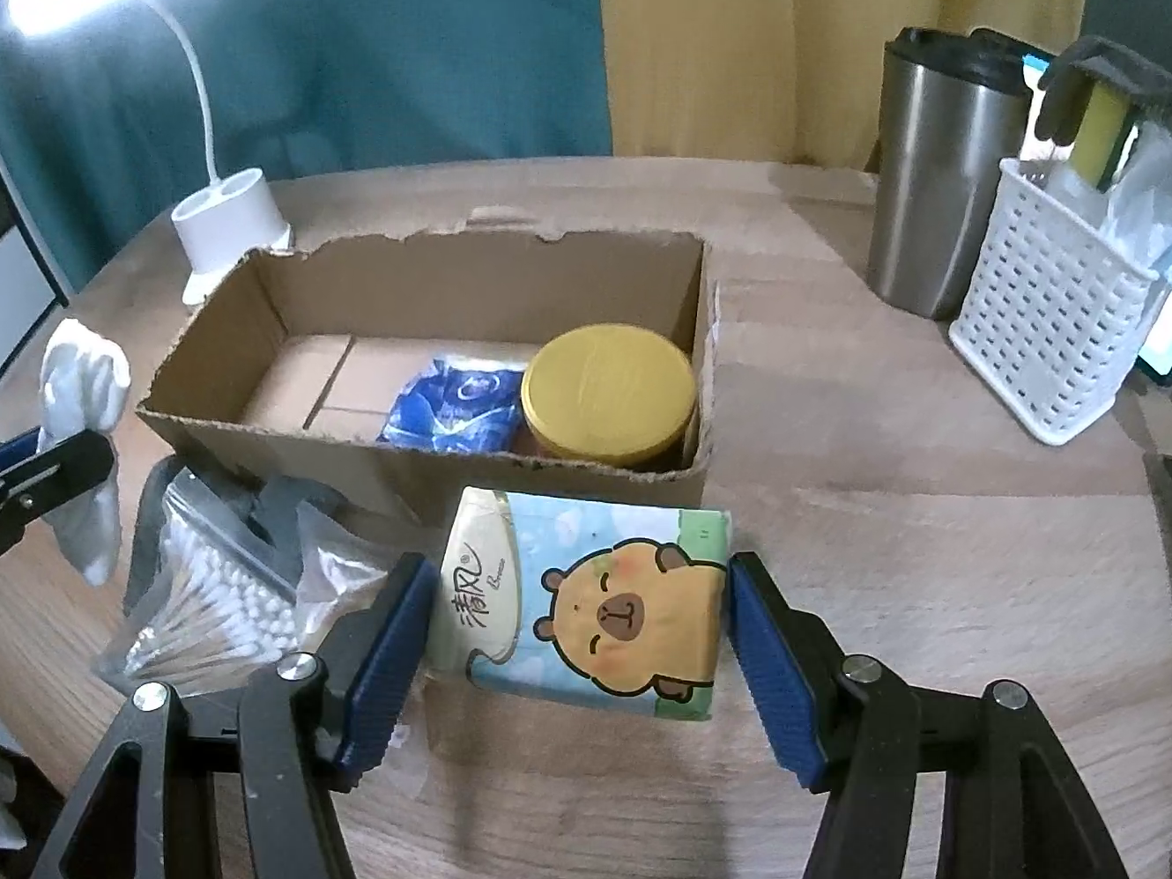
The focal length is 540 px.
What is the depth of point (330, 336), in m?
0.300
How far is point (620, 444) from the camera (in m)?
0.159
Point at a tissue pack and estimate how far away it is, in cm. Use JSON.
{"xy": [573, 602], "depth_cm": 10.7}
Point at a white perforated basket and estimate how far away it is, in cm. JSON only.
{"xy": [1033, 295], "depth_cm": 18.9}
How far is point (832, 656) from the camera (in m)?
0.077
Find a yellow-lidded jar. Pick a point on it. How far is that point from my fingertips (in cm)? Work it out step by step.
Where the fingertips would meet: pixel (586, 564), depth: about 12.9 cm
Yellow-lidded jar: pixel (611, 395), depth: about 17.1 cm
Ahead = object depth - fingertip depth = 17.1 - 12.9 = 4.2 cm
Right of the fingertips: about 0.8 cm
Down from the fingertips: about -4.3 cm
Distance = sqrt(ahead^2 + right^2 + down^2) = sqrt(4.2^2 + 0.8^2 + (-4.3)^2) = 6.1 cm
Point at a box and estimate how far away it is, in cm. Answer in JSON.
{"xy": [288, 371], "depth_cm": 28.7}
